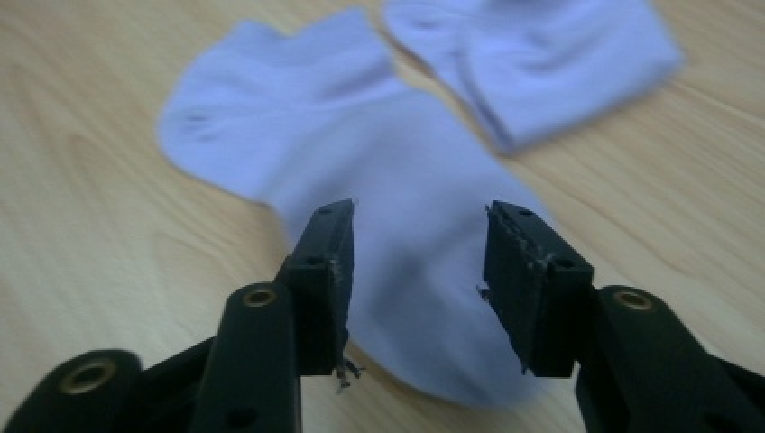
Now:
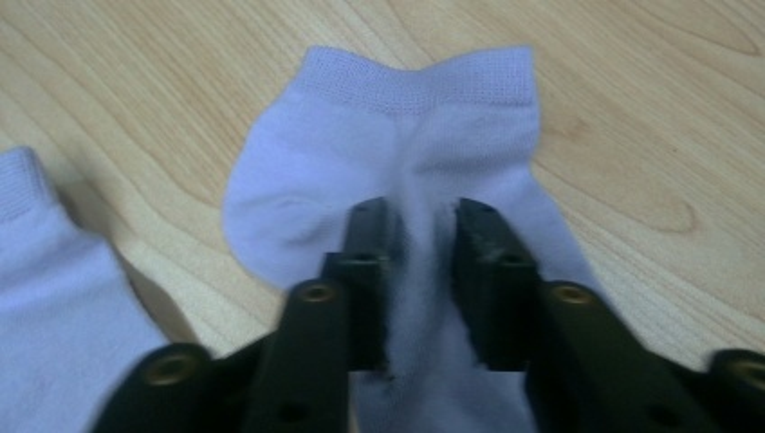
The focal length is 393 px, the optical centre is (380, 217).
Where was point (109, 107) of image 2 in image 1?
out of view
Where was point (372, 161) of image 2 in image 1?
[484, 18]
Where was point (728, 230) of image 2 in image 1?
[713, 62]
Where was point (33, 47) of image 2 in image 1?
out of view
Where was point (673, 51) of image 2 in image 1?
out of view
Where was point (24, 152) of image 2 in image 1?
out of view
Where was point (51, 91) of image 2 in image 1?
out of view
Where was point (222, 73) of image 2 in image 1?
out of view
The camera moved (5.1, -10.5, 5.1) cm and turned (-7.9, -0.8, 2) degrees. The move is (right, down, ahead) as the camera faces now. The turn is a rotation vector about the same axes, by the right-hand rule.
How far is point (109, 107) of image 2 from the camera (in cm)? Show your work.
Match in image 1: out of view, so can't triangulate
Estimated depth ≈ 12.3 cm
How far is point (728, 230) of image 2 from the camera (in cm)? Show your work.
Match in image 1: (713, 62)
Lens distortion: small
Without the rotation = (713, 62) rotated by (7.9, 0.8, -2) degrees = (740, -20)
Disparity in y = -20 - 230 = -250 px
Pixels from centre = -20 - 217 = -237 px
Depth = (focal length * move down - pixels from centre * move ahead) / disparity = (393 * (-10.5) - (-237) * 5.1) / (-250) = (-4126.5 - (-1208.7)) / (-250) = -2917.8 / (-250) = 11.7 cm
